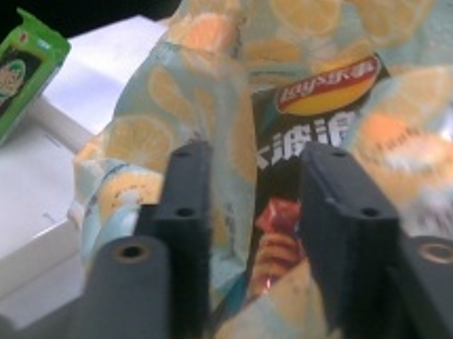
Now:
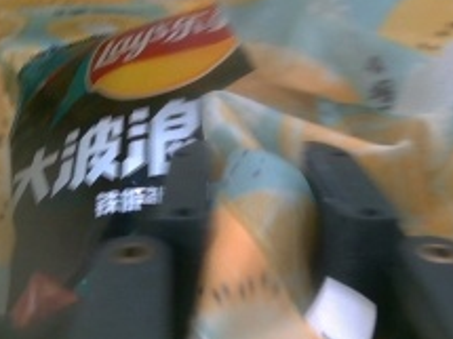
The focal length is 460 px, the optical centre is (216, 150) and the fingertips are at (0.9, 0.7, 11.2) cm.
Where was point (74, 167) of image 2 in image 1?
[283, 150]
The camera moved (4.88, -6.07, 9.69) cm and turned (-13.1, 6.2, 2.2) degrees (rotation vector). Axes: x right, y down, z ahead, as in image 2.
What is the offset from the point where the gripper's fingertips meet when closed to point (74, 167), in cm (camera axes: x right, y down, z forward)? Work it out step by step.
Same point in image 1: (283, 150)
Lens distortion: small
With the camera's turn undone = (283, 150) rotated by (13.1, -6.2, -2.2) degrees = (232, 42)
Disparity in x = 232 - 74 = 158 px
Pixels from centre = 232 - 216 = 16 px
Depth = (focal length * move right - pixels from centre * move ahead) / disparity = (460 * 4.88 - 16 * 9.69) / 158 = (2244.8 - 155.04) / 158 = 2089.76 / 158 = 13.2 cm
Right of the camera = (x - centre x) * depth / focal length = (74 - 216) * 13.2 / 460 = -4.1 cm
Down from the camera = (y - centre y) * depth / focal length = (167 - 150) * 13.2 / 460 = 0.5 cm
Offset = (right, down, depth) - fingertips = (-4.1, 0.5, 13.2) - (0.9, 0.7, 11.2) = (-5.0, -0.2, 2.0) cm
Between the fingers? no
